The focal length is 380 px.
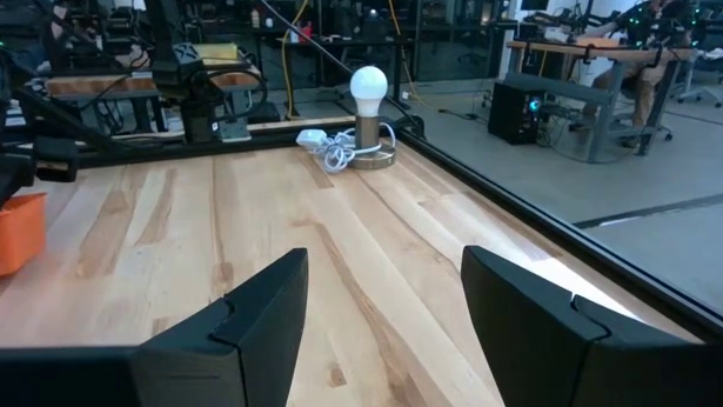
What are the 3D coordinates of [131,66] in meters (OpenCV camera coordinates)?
(-0.926, -0.550, 1.527)

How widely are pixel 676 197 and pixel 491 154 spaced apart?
122.6cm

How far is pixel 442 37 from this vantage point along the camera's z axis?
4.34m

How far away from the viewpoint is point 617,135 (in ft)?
10.22

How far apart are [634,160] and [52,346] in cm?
369.3

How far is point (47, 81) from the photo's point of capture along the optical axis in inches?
54.35

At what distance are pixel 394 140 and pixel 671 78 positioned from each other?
335.2 cm

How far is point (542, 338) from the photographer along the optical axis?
0.225 feet

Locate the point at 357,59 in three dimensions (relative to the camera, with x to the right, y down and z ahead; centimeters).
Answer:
(-3.3, -135.2, 361.2)

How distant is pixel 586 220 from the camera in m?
2.16

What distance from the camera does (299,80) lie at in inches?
181.98

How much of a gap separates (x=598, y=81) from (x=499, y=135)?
84.7 cm

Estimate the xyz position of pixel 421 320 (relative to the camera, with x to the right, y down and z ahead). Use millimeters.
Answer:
(50, 97, 320)

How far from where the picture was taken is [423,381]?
266 mm

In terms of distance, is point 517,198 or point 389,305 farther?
point 517,198

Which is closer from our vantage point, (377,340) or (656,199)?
(377,340)

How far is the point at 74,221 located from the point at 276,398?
50.5 cm

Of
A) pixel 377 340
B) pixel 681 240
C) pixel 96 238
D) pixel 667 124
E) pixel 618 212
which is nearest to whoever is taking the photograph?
pixel 377 340

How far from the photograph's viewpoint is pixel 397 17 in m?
4.02

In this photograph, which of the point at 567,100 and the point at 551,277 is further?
the point at 567,100

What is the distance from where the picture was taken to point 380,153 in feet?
2.10

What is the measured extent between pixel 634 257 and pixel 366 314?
2.02 m

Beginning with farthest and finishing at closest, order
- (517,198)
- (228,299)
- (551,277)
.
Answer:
(517,198), (551,277), (228,299)
